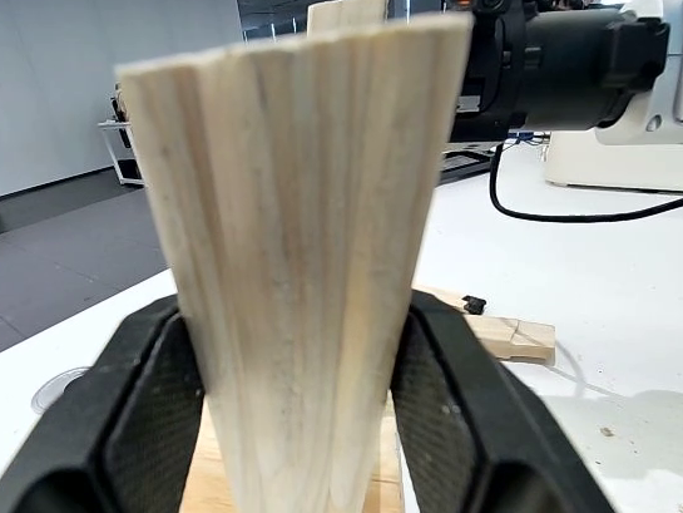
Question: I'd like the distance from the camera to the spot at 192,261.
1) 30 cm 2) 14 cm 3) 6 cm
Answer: 3

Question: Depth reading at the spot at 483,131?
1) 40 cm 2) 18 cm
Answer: 2

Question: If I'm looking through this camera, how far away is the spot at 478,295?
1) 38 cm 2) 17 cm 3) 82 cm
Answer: 1

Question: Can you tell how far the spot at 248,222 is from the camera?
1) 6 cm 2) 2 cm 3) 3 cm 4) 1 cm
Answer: 1

